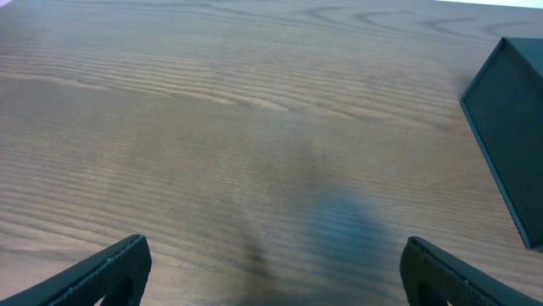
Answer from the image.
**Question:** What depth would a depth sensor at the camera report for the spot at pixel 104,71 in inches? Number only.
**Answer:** 13.8

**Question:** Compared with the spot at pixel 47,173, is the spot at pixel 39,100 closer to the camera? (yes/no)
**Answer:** no

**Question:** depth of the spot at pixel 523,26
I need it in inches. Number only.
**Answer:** 17.4

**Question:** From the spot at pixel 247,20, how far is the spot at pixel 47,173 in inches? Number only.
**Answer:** 13.6

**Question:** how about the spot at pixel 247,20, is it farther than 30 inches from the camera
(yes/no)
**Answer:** no

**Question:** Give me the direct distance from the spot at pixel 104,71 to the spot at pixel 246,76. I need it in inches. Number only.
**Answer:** 7.2

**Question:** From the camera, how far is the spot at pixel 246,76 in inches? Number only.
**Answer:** 13.7

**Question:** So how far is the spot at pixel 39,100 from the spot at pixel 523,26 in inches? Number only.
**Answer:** 27.7

